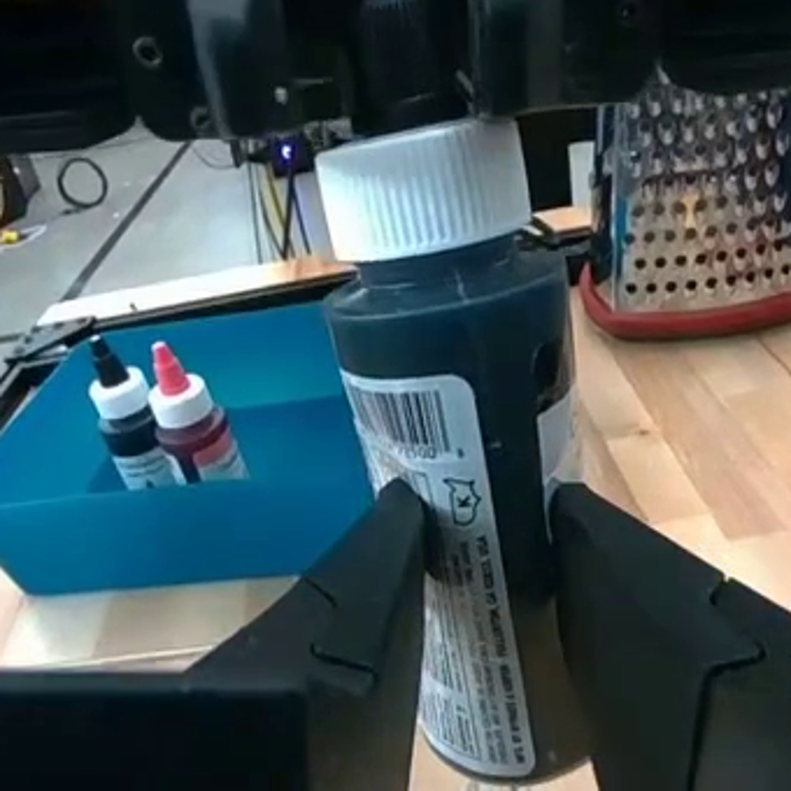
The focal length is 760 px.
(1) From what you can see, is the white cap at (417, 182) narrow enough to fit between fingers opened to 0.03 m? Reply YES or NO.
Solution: YES
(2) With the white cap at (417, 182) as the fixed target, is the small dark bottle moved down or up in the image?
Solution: up
